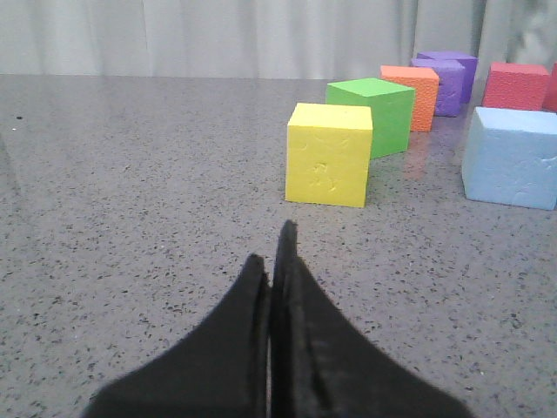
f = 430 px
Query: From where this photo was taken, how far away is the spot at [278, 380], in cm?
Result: 9.4 cm
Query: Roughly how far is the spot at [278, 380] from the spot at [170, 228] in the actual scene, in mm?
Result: 212 mm
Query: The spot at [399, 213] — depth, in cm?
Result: 31.4 cm
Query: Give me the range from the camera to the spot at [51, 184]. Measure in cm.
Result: 35.3 cm
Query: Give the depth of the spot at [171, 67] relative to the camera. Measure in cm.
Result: 73.3 cm
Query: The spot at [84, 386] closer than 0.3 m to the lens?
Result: yes
